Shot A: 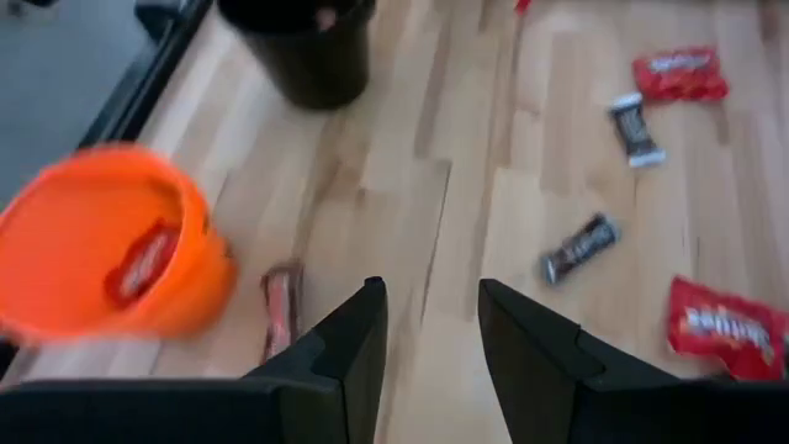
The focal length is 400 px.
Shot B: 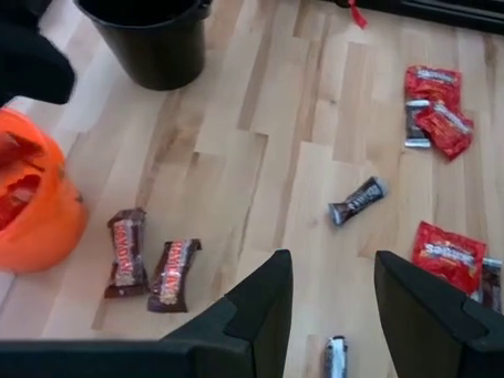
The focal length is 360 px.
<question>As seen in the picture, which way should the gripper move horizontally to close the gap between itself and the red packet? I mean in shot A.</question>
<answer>right</answer>
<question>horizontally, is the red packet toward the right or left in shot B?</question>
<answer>right</answer>
